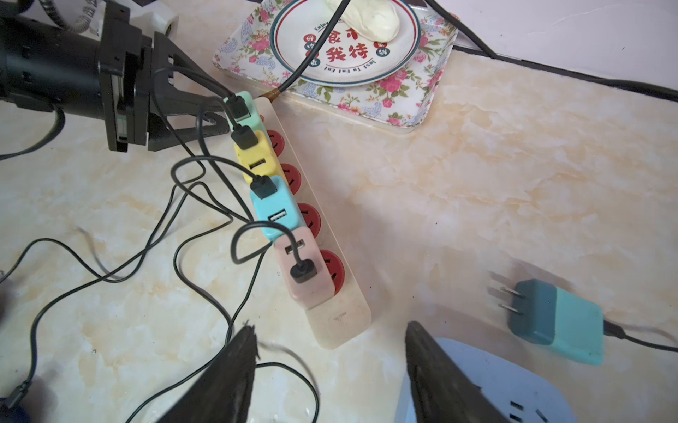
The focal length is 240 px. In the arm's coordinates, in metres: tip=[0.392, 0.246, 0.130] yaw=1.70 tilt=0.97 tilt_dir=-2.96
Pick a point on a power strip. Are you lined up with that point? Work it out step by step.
Power strip: at (341, 322)
Going straight down, the gripper lands at: (339, 340)
Gap right in the image ≈ 0.001 m
Gap up in the image ≈ 0.011 m
Image right, in the arm's axes = (cos(yaw), sin(yaw)) = (cos(1.70), sin(1.70)) = (-0.129, 0.992)
Image up, in the arm's axes = (-sin(yaw), cos(yaw)) = (-0.992, -0.129)
Move = gap right × image right + gap up × image up = 0.001 × (-0.129, 0.992) + 0.011 × (-0.992, -0.129) = (-0.011, 0.000) m
New position = tip + move = (0.392, 0.246) + (-0.011, 0.000) = (0.381, 0.246) m
Length of the move = √((-0.011)² + 0.000²) = 0.011 m
Lined up (within 0.02 m)? 0.011 < 0.02, so yes
